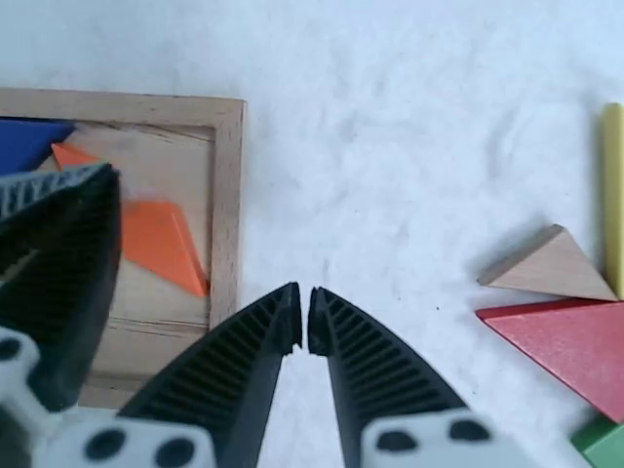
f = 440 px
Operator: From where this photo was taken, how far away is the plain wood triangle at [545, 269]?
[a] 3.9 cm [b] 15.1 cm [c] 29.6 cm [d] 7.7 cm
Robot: [b]
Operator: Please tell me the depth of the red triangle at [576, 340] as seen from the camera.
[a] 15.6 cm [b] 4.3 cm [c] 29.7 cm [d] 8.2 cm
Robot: [a]
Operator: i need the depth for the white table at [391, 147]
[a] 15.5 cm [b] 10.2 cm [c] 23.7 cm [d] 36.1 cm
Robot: [a]
